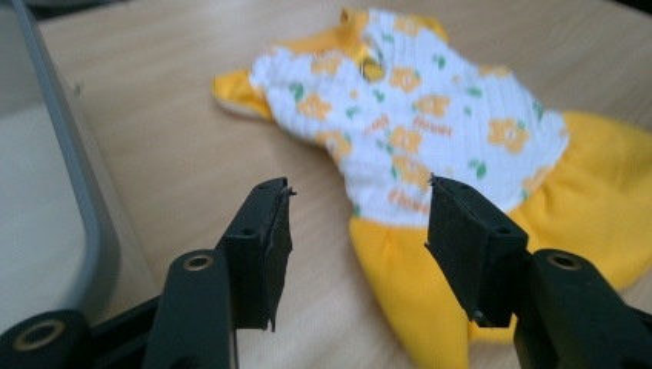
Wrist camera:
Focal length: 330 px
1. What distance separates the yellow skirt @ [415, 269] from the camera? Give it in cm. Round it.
17 centimeters
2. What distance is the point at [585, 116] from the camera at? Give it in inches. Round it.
10 inches
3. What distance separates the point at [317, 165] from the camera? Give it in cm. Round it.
25 centimeters
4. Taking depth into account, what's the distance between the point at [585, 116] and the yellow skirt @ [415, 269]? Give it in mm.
203 millimeters
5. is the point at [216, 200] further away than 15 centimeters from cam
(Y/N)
Y
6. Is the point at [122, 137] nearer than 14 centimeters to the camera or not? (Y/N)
N
